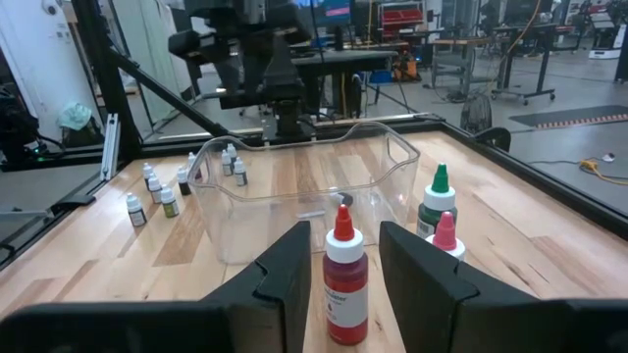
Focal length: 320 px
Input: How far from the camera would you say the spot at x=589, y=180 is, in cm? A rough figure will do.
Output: About 207 cm.
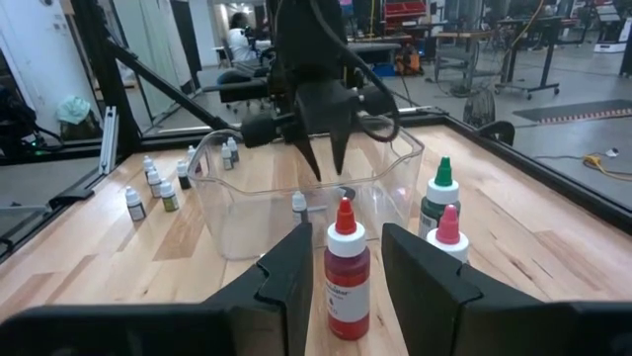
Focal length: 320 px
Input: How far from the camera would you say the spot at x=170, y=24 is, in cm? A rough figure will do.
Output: About 399 cm.
